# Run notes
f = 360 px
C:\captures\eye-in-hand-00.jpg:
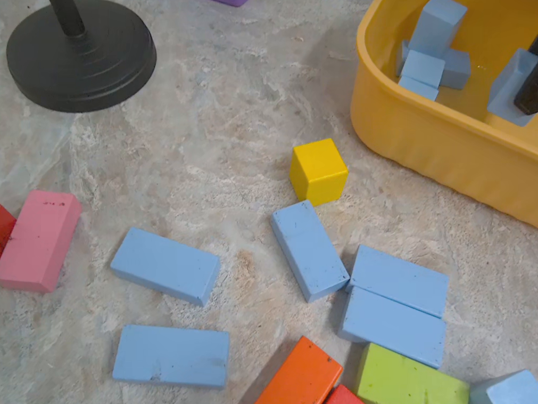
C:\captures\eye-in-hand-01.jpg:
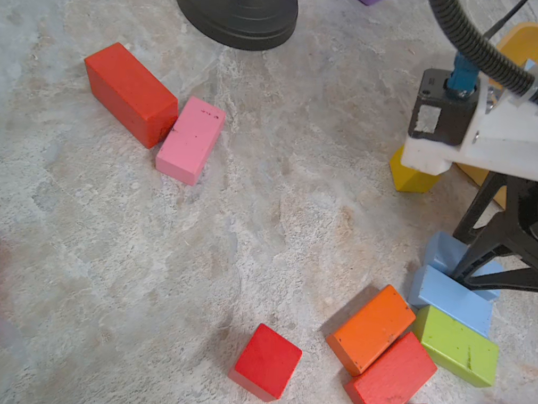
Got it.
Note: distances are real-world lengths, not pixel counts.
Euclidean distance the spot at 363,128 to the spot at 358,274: 129 mm
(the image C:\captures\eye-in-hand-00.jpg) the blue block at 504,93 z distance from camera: 244 mm
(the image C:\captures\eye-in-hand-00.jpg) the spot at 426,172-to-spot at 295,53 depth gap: 74 mm
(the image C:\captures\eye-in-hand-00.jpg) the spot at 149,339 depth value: 188 mm
